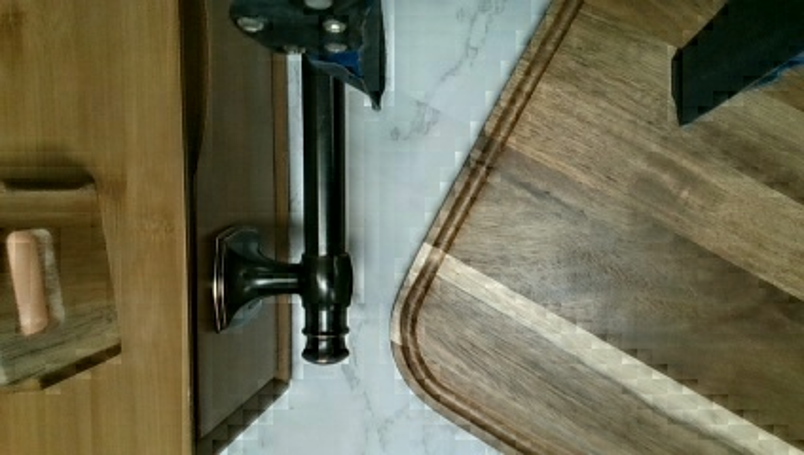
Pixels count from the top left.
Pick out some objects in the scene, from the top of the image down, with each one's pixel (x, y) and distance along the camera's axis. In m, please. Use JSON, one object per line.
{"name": "wooden cutting board", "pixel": [600, 272], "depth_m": 0.336}
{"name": "black metal bar handle", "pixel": [323, 279], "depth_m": 0.290}

